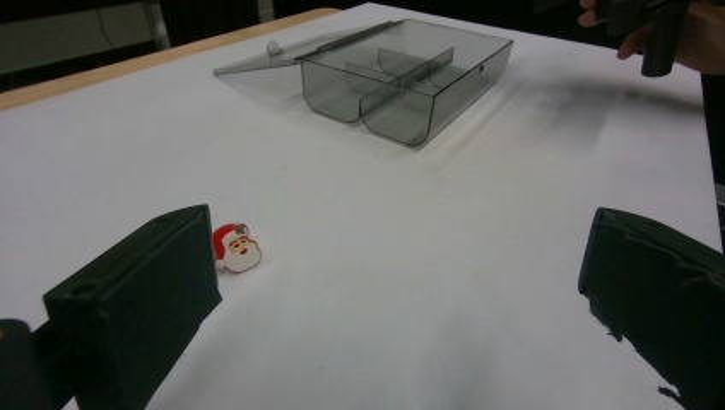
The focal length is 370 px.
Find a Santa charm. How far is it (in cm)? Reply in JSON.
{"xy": [238, 251], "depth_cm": 18.4}
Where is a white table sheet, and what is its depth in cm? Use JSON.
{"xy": [409, 306], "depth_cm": 17.8}
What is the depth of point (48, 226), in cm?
20.9
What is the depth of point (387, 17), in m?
0.586
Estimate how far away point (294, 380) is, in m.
0.149
